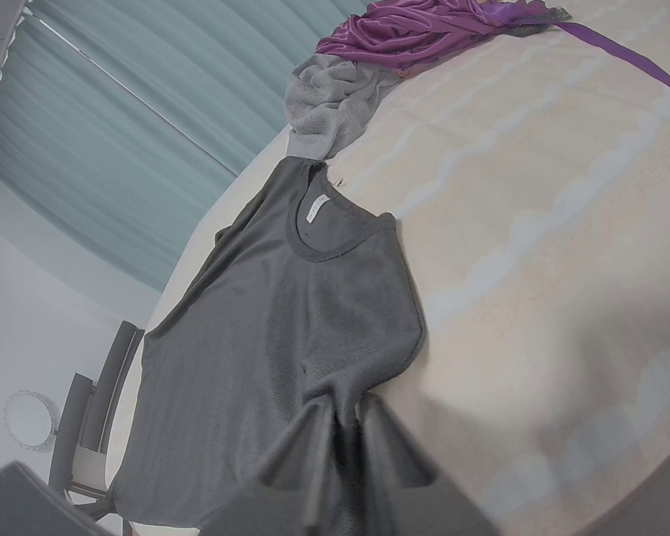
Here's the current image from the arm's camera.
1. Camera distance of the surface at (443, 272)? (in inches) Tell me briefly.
About 4.3 inches.
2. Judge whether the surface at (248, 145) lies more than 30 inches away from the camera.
Yes
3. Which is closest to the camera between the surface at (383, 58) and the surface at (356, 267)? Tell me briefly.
Going with the surface at (356, 267).
